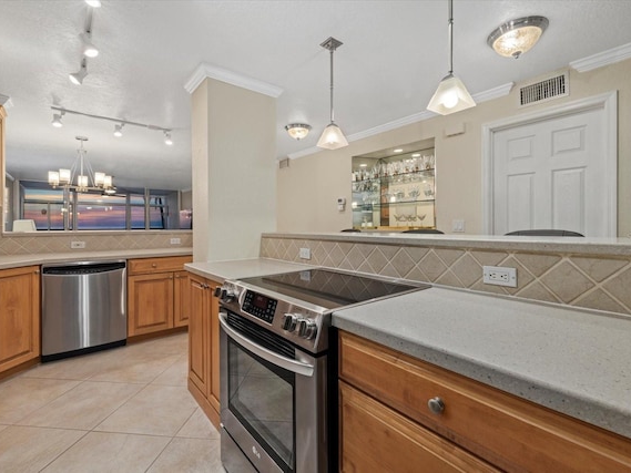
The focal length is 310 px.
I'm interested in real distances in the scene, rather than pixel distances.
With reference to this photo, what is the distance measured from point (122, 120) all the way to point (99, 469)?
3440mm

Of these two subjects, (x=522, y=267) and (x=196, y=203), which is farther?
(x=196, y=203)

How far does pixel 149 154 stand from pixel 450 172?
4.98 m

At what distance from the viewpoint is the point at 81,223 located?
1084 centimetres

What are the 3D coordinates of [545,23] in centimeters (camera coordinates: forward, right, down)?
(199, 145, -135)

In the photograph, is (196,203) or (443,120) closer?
(196,203)

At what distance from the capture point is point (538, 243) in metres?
1.11

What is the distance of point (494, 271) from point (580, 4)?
182cm

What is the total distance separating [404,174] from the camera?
391cm

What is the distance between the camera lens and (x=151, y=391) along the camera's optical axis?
226cm

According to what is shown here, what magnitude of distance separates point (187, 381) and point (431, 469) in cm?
200

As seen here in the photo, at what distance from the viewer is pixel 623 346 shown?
0.74 meters

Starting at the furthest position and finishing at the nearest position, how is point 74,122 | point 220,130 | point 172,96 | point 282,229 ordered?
point 282,229 → point 74,122 → point 172,96 → point 220,130

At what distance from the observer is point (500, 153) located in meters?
2.97

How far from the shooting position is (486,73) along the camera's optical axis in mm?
2640

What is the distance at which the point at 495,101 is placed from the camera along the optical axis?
2.95 metres

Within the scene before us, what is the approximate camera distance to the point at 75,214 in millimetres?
9149

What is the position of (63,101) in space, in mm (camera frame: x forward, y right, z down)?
(3068, -2479, -1332)

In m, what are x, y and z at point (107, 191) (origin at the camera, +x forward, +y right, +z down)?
(5.32, -3.56, -0.78)

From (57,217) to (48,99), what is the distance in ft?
28.9

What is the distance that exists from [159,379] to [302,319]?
2.01m

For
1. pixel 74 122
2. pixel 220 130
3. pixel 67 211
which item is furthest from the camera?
pixel 67 211

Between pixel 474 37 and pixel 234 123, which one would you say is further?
pixel 234 123
